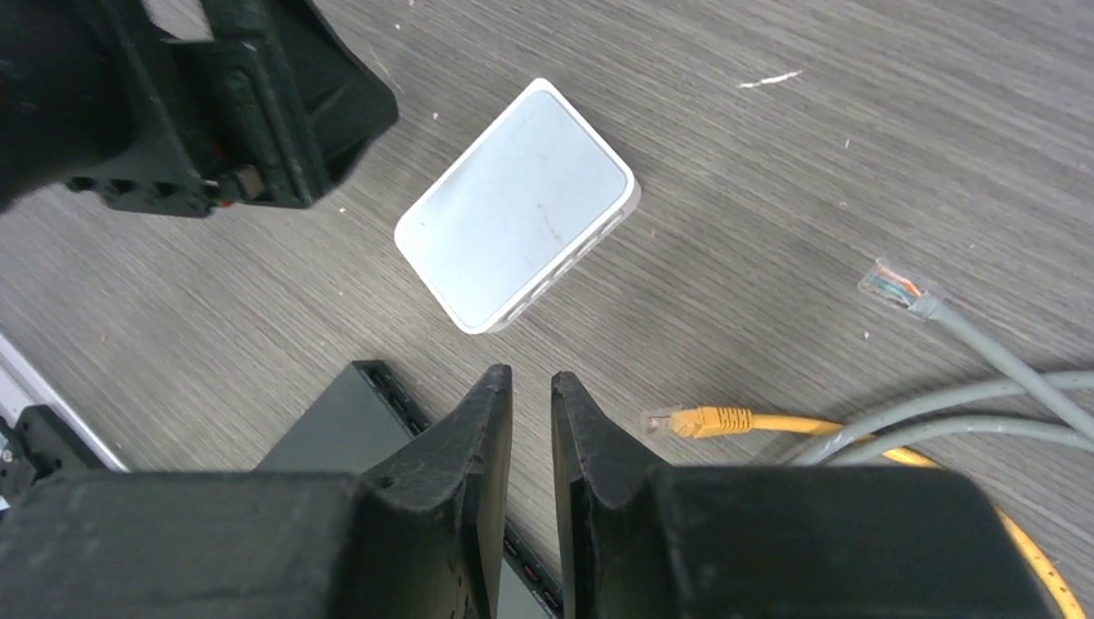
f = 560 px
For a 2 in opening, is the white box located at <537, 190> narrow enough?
No.

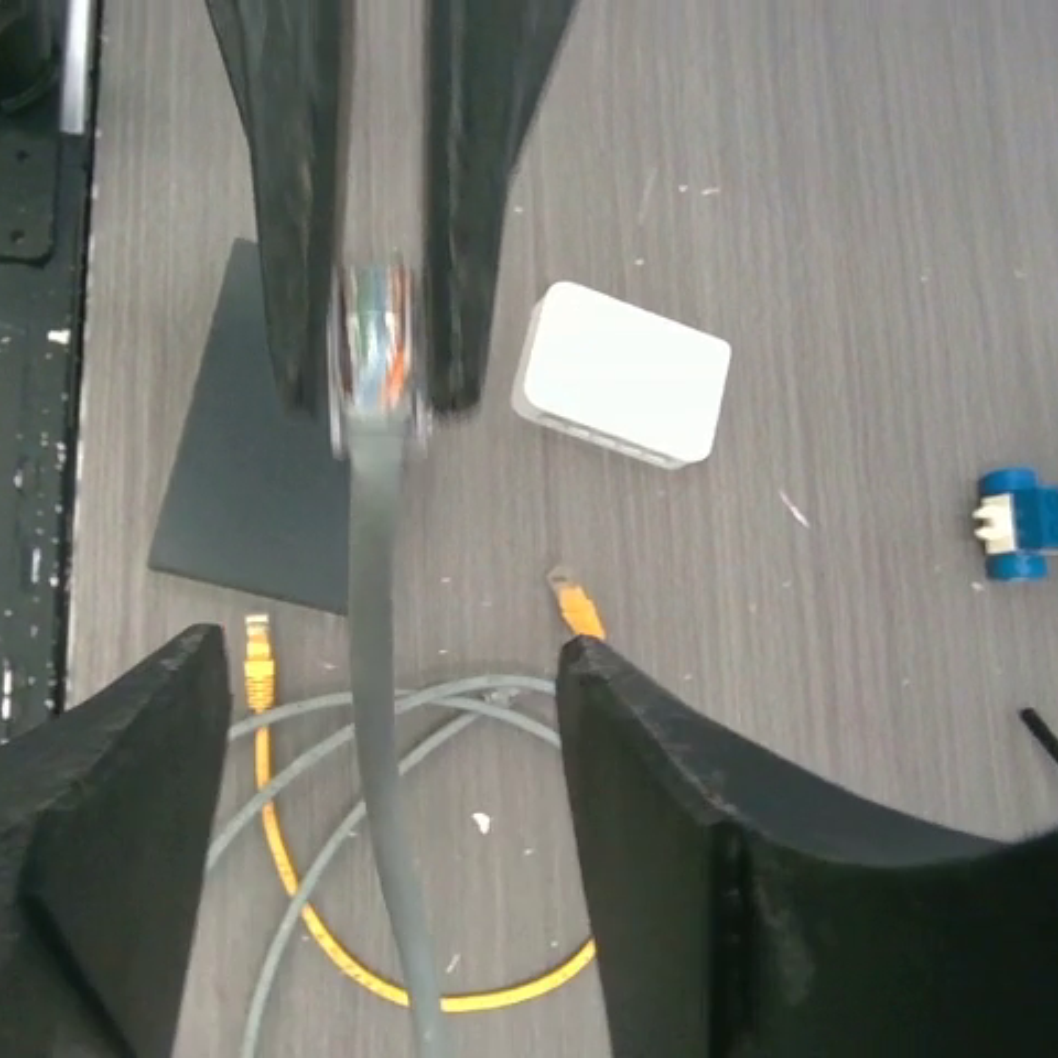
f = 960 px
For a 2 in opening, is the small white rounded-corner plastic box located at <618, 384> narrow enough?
No.

